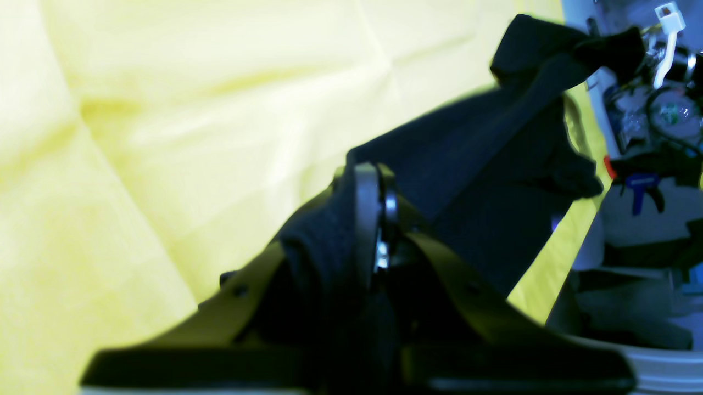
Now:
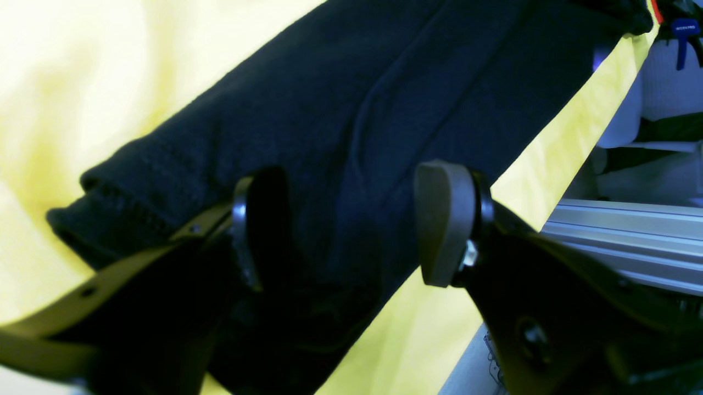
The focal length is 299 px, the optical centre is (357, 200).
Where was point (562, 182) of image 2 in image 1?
[542, 314]
